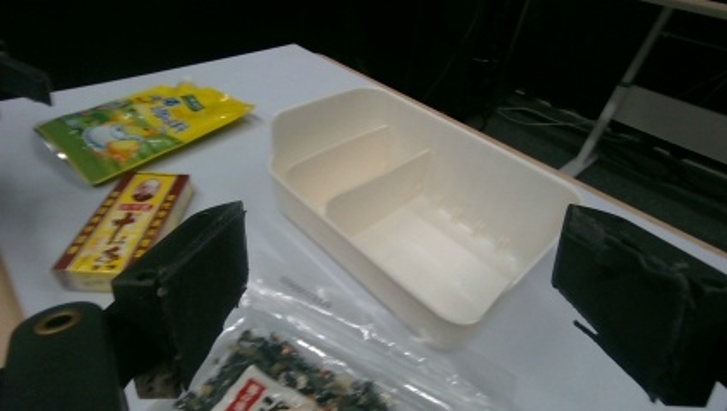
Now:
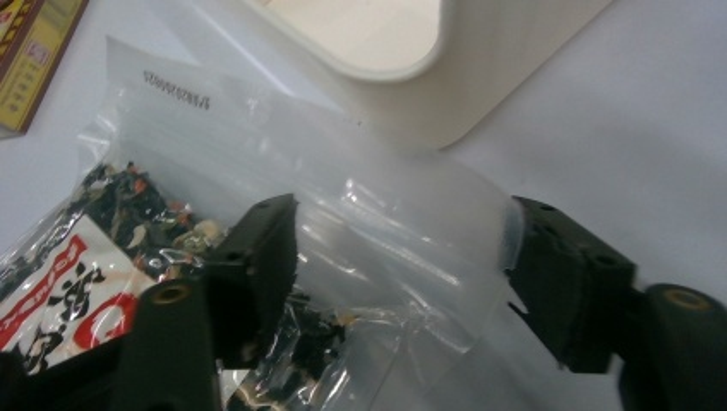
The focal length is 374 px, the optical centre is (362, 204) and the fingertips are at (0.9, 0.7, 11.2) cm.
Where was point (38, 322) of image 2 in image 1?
out of view
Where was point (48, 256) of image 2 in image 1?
[227, 391]
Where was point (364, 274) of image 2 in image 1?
out of view
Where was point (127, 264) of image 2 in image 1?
[305, 399]
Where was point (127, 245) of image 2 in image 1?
[297, 387]
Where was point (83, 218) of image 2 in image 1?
[250, 367]
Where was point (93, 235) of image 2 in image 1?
[265, 379]
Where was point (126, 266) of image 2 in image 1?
[304, 400]
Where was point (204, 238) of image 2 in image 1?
[344, 385]
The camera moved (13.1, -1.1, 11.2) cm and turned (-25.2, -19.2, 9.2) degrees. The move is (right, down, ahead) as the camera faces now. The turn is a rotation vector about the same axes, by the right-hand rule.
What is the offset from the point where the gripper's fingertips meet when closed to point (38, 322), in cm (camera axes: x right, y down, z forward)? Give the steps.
Match in image 1: out of view, so can't triangulate
Depth by eye ≈ 12.2 cm
Right of the camera = (x - centre x) * depth / focal length = (38 - 362) * 12.2 / 374 = -10.6 cm
Down from the camera = (y - centre y) * depth / focal length = (322 - 204) * 12.2 / 374 = 3.8 cm
From the fingertips = (right, down, depth) - fingertips = (-10.6, 3.8, 12.2) - (0.9, 0.7, 11.2) = (-11.5, 3.1, 1.0) cm
Between the fingers? no
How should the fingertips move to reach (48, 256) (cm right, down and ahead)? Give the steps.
Match in image 1: (227, 391)
Lens distortion: small
Corrected for the turn = (227, 391) rotated by (25.2, 19.2, -9.2) degrees = (380, 215)
Disparity in x = 380 - 48 = 332 px
Pixels from centre = 380 - 362 = 18 px
Depth = (focal length * move right - pixels from centre * move ahead) / disparity = (374 * 13.1 - 18 * 11.2) / 332 = (4899.4 - 201.6) / 332 = 4697.8 / 332 = 14.2 cm
Right of the camera ≈ -12.1 cm
Down from the camera ≈ 2.0 cm
From the fingertips = (right, down, depth) - fingertips = (-12.1, 2.0, 14.2) - (0.9, 0.7, 11.2) = (-13.0, 1.3, 3.0) cm
Between the fingers? no
